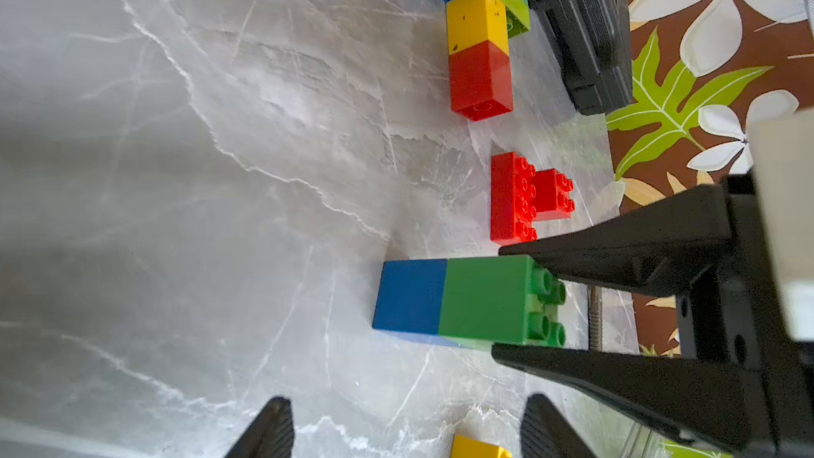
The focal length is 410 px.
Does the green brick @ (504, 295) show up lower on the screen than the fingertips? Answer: no
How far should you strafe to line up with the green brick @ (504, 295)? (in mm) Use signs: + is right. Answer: +38
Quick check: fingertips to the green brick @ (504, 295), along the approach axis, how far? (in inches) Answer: 2.4
